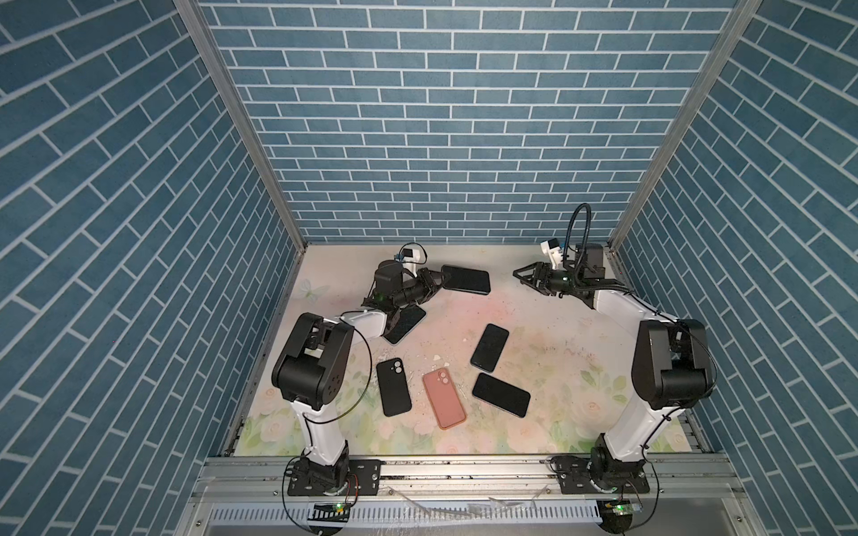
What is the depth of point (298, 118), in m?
0.908
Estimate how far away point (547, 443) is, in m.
0.806
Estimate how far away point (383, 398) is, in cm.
87.1
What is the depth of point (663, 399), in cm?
50.4
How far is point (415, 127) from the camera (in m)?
0.925
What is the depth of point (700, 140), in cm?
86.4
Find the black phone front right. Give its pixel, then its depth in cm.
(510, 398), 89.5 cm
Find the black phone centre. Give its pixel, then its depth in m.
(485, 356), 0.942 m
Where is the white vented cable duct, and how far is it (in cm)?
(265, 513), 71.3 cm
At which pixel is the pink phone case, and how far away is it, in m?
(447, 407), 0.857 m
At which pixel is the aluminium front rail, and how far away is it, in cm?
(214, 479), 76.0 cm
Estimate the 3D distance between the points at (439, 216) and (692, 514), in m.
1.036
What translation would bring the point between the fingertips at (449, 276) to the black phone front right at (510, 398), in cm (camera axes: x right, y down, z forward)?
16.5, 33.2, -1.6
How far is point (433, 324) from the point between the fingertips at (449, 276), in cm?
19.6
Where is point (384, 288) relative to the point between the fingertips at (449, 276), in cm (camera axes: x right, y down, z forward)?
-15.2, 2.6, -15.8
